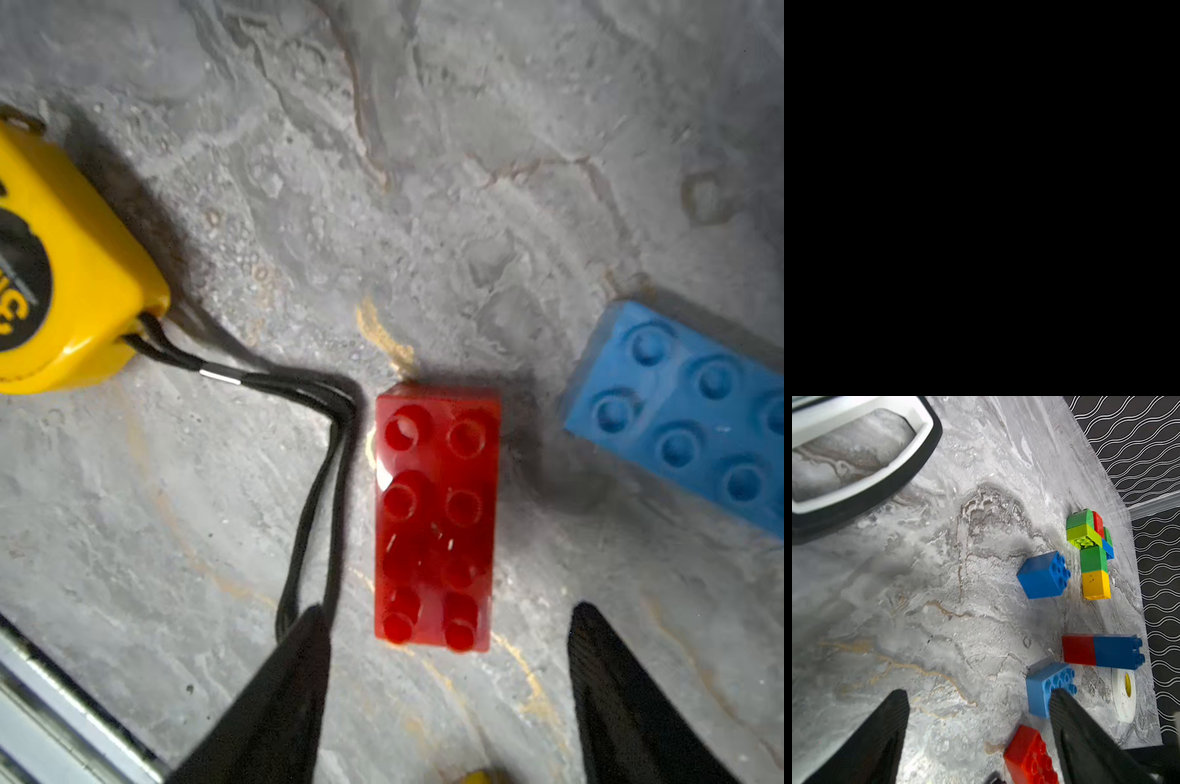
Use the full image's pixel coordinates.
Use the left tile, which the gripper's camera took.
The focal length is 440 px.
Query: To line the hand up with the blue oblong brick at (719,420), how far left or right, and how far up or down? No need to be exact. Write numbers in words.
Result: right by six centimetres and up by four centimetres
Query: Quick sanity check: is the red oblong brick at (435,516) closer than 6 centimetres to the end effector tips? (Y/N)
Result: Y
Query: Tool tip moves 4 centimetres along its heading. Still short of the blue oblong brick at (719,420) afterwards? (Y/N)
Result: N
